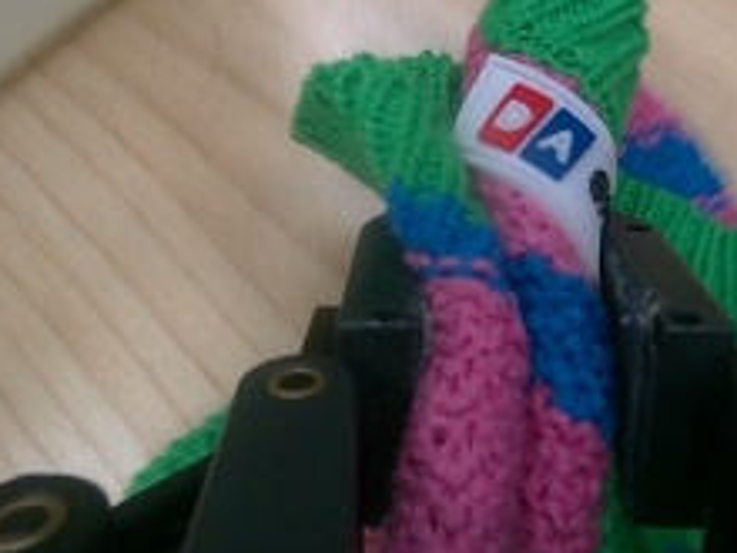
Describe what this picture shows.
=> A black gripper is holding a knitted item in green, blue and pink, with a white label marked D and A, above a pale wooden surface.
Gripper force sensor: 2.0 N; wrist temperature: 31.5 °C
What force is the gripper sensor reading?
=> The gripper force sensor reads 2.0 N.
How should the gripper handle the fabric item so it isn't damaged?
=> Hold it with a gentle, steady grip and avoid snagging or stretching the knit.
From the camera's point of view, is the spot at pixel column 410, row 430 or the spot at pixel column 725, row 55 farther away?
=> The spot at pixel column 725, row 55
